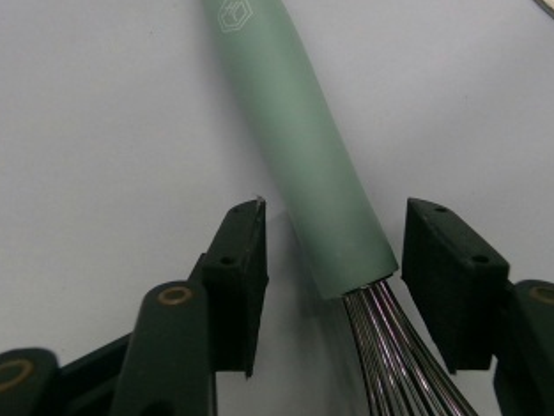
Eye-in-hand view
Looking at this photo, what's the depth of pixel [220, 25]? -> about 114mm
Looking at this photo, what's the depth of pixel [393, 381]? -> about 89mm
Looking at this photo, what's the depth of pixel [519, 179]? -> about 125mm
